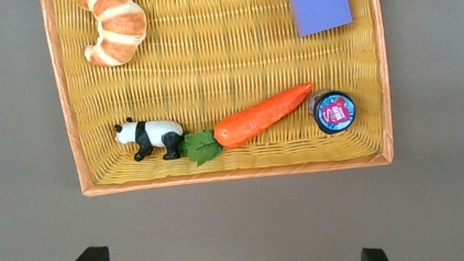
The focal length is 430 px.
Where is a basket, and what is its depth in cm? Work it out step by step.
Pixel: (222, 47)
Edges: (58, 84), (384, 43)
Size in the image = √((384 - 58)² + (84 - 43)²) = 329 px
Actual size ≈ 39.5 cm
Depth = focal length × actual size / size in the image = 430 × 39.5 / 329 = 51.6 cm
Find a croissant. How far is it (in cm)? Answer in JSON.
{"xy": [120, 19], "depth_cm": 51.4}
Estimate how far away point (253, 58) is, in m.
0.57
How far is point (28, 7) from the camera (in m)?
0.56
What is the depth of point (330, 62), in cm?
56.4
